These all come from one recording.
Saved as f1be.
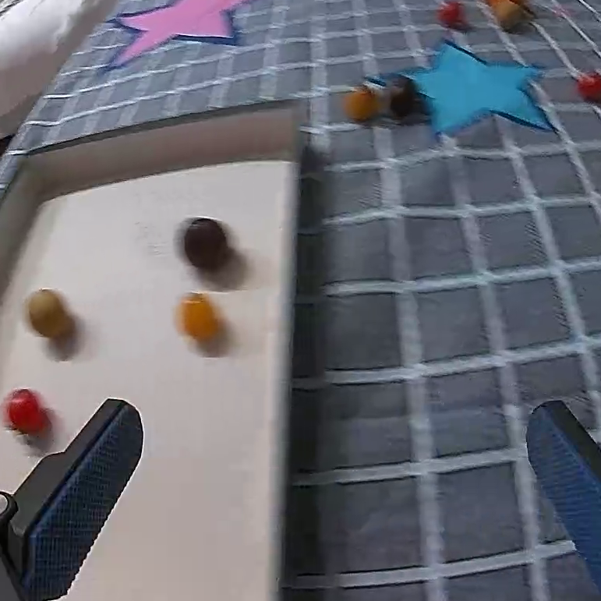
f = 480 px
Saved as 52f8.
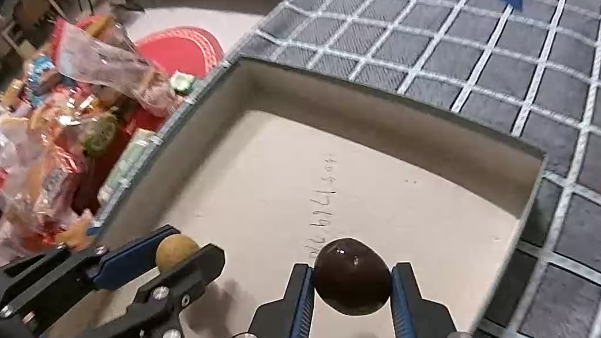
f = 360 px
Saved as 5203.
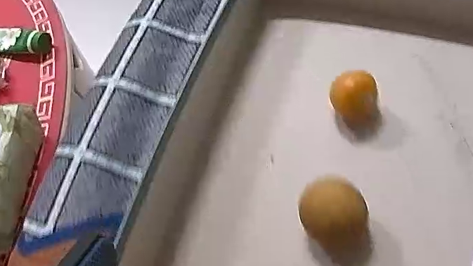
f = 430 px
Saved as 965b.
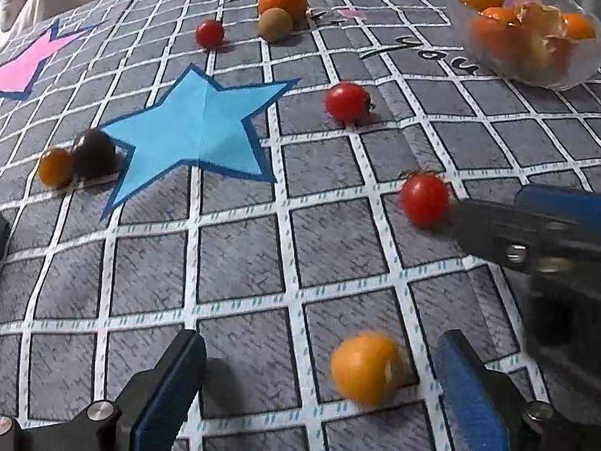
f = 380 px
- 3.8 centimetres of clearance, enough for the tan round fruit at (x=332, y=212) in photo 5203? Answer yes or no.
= yes
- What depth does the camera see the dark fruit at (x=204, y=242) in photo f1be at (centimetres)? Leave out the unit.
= 22.8
